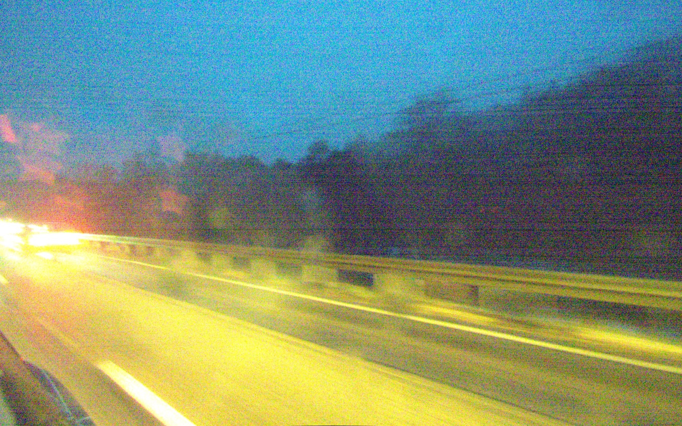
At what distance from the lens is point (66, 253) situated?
1189 cm

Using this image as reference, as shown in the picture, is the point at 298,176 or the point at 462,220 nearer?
the point at 462,220

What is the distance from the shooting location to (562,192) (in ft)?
67.9

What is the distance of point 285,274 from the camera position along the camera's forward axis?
93.8 ft

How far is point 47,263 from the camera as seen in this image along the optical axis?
1222 centimetres

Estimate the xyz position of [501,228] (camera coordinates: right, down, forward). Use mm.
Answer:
(23726, 2304, 50915)

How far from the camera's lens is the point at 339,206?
6210 cm

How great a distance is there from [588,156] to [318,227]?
41177 millimetres

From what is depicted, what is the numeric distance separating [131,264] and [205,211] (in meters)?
32.0

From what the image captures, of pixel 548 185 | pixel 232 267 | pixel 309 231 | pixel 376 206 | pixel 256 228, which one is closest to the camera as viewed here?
pixel 548 185

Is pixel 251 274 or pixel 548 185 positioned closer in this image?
pixel 548 185

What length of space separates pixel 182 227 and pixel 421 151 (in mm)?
31124

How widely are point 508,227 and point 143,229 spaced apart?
53.0 m

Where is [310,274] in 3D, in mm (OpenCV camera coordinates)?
(-1918, 4635, 26820)

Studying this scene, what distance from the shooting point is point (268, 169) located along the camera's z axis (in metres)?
63.6

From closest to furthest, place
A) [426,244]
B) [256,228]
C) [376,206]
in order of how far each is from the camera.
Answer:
[426,244], [376,206], [256,228]

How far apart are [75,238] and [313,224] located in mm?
49582

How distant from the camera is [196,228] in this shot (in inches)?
1795

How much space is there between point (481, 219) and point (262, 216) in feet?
78.3

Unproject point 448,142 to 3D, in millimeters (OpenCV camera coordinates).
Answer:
(9376, -5580, 29564)

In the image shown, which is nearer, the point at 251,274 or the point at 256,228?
the point at 251,274

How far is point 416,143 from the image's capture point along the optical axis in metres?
28.8

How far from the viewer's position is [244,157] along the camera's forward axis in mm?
65386
